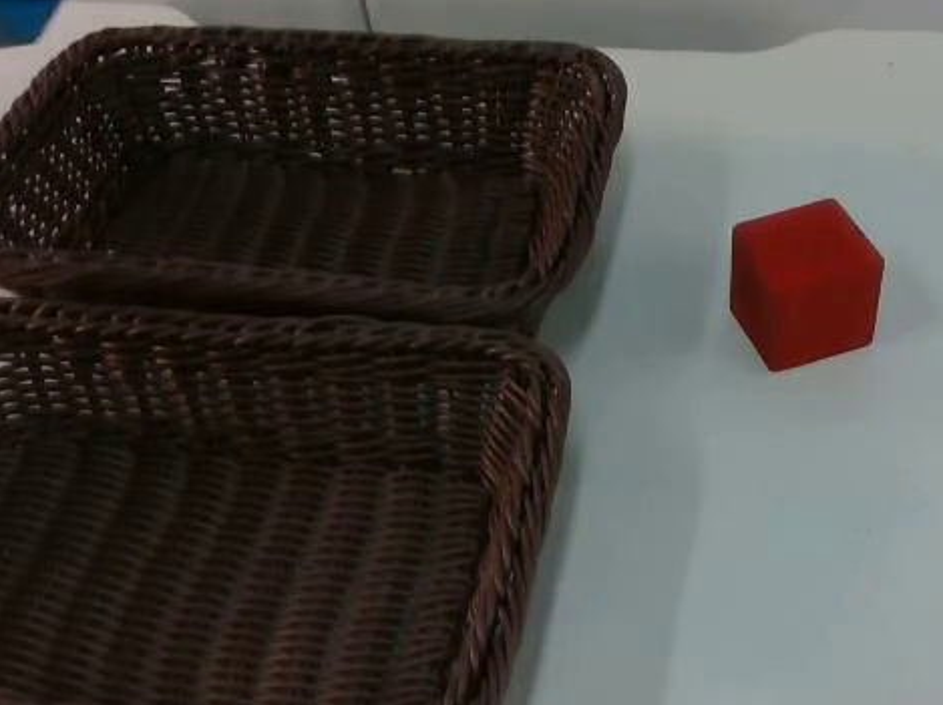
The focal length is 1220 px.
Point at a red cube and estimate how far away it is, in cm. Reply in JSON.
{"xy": [805, 268], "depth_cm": 51.2}
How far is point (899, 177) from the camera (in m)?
0.625
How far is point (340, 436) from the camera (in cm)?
49.8
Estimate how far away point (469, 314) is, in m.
0.483
